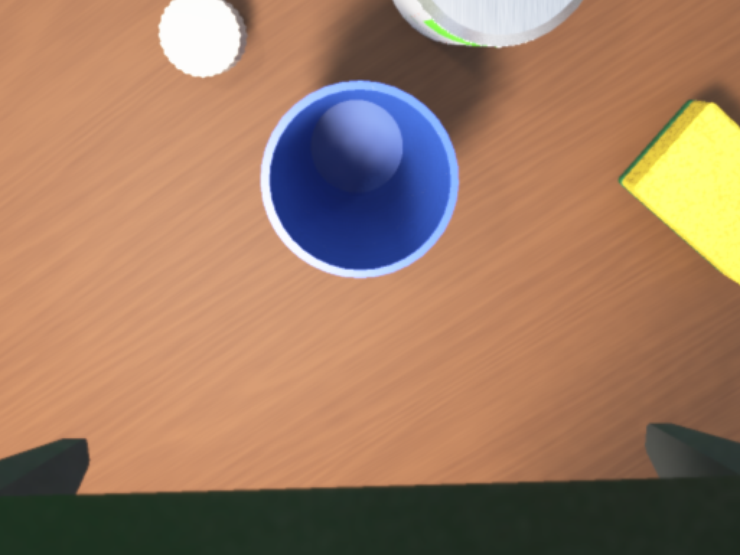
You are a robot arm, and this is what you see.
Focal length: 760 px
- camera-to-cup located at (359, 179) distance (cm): 39.8
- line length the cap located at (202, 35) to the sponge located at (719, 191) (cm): 26.3
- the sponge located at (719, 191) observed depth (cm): 38.0
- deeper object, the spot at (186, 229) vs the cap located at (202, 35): spot at (186, 229)
